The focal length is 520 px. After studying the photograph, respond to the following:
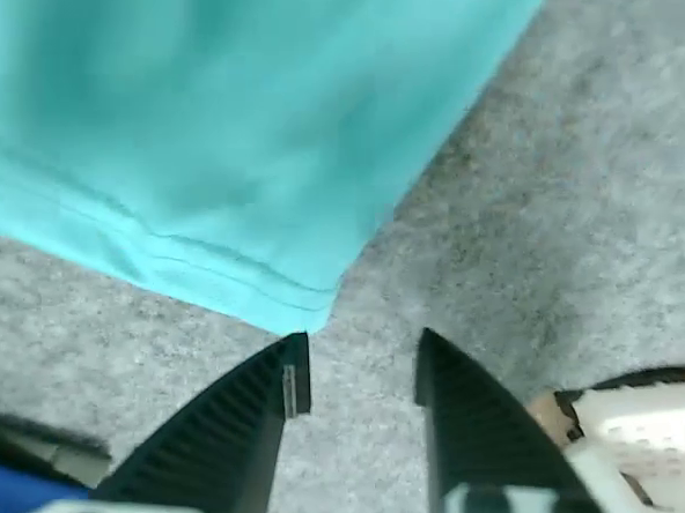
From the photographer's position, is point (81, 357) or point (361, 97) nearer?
point (361, 97)

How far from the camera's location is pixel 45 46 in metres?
0.122

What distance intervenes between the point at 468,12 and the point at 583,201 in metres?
0.072

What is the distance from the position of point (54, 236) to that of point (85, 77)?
1.78 inches

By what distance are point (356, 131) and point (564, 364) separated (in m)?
0.127

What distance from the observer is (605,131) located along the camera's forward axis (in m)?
0.156

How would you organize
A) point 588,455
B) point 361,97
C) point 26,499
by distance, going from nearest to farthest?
1. point 361,97
2. point 26,499
3. point 588,455

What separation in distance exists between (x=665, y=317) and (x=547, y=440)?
0.140 metres

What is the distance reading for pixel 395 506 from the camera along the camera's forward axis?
9.02 inches

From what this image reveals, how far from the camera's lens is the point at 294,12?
12.7 centimetres

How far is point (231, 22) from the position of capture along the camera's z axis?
12.5 centimetres

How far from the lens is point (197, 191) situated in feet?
0.473

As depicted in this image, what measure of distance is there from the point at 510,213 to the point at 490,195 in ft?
0.034

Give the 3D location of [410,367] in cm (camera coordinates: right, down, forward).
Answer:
(2.5, 4.1, 19.2)

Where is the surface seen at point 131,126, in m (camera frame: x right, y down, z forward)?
(-0.054, -0.033, 0.134)

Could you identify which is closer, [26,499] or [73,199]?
[73,199]

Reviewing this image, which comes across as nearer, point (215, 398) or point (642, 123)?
point (215, 398)

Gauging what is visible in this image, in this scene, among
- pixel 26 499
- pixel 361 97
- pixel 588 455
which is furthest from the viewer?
pixel 588 455

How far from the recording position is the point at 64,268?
0.151 m

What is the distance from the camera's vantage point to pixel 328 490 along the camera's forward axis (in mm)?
218

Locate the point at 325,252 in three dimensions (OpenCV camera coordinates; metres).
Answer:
(-0.005, -0.001, 0.160)

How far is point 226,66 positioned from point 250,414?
0.084 meters

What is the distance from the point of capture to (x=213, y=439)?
9.4 centimetres
